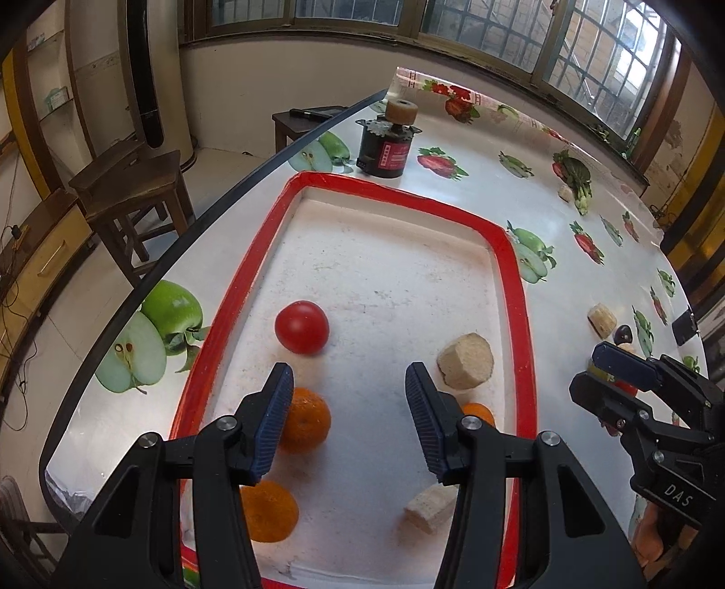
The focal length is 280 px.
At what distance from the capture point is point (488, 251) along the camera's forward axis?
0.251 meters

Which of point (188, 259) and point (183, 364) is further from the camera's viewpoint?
point (188, 259)

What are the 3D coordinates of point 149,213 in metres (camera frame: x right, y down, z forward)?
(-1.114, -0.469, 1.225)

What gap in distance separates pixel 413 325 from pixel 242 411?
14.0cm

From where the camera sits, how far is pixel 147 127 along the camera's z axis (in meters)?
1.100

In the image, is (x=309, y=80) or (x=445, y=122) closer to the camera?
(x=445, y=122)

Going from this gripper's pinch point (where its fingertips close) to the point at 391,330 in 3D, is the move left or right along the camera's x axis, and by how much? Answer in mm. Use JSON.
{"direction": "right", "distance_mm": 30}

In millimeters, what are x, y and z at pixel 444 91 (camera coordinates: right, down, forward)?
(171, -365, 375)

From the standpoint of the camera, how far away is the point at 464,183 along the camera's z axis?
32.8 cm

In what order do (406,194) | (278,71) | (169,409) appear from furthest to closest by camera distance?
(278,71)
(406,194)
(169,409)

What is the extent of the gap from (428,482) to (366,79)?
1.468 m

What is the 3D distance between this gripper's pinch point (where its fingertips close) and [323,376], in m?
0.043

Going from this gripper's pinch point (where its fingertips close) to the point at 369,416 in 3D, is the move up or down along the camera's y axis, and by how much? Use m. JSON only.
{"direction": "down", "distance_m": 0.037}

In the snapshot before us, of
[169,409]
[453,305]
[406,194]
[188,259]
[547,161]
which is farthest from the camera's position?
[547,161]

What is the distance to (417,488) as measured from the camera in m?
0.136

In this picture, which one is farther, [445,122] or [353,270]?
[445,122]

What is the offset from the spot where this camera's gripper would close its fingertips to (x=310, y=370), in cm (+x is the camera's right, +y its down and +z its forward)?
(-2.3, 1.1, 3.8)

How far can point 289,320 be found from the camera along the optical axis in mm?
157

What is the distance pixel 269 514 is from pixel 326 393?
81 mm

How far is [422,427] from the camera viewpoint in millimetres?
89

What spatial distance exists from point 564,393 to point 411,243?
19.7 cm

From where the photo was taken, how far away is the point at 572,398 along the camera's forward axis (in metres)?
0.104

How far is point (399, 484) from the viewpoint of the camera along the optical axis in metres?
0.136

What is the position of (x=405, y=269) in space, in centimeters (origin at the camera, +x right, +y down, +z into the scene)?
(4.6, -2.2, 22.2)

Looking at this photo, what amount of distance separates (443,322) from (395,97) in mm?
494

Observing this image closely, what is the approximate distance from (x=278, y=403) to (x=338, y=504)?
0.086 meters

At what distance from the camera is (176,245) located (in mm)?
200
